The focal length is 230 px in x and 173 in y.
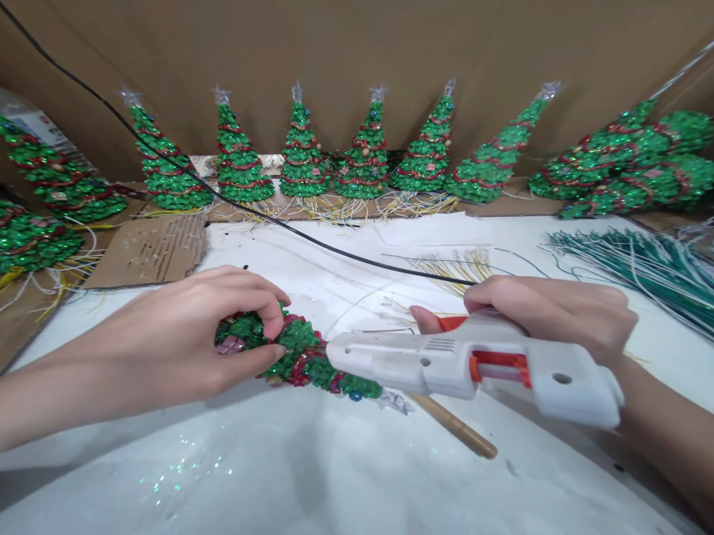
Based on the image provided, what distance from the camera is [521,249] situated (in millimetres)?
370

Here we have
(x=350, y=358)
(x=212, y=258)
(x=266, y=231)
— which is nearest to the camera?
(x=350, y=358)

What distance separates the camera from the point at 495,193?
1.442ft

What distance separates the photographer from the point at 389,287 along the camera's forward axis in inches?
11.50

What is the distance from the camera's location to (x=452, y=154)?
477 millimetres

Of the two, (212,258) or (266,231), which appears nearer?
(212,258)

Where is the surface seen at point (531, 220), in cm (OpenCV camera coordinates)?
(27.4, -10.0, 43.2)

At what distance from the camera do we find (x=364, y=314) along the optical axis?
0.260 meters

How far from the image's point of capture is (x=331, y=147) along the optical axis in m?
0.434

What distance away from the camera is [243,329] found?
15.2 centimetres

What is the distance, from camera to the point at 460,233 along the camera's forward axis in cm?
38.4

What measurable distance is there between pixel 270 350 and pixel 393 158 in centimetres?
53.7

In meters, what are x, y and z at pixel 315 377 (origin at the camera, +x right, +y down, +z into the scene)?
(-0.032, 0.108, 0.171)

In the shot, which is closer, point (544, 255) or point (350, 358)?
point (350, 358)

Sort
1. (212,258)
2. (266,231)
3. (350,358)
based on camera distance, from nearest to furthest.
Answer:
1. (350,358)
2. (212,258)
3. (266,231)

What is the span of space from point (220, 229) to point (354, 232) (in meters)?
0.211

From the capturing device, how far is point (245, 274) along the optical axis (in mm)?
158

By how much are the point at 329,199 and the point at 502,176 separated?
0.923ft

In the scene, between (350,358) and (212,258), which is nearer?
(350,358)

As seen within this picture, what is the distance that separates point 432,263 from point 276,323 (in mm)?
238

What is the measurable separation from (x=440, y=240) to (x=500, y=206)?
17.4 centimetres

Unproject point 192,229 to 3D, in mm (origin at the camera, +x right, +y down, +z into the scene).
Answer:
(-248, -75, 316)

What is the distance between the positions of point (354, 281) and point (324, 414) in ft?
0.561
